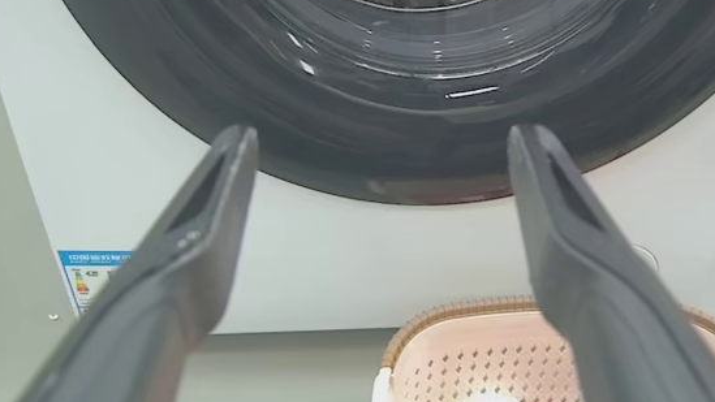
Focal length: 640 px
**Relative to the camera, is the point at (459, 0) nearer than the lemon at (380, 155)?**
I can't see the lemon here.

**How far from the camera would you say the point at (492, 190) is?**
Approx. 0.481 m.

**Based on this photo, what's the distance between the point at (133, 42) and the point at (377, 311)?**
Approx. 0.335 m.

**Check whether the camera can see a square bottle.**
Nope.

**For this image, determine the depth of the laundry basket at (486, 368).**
Approx. 0.532 m.

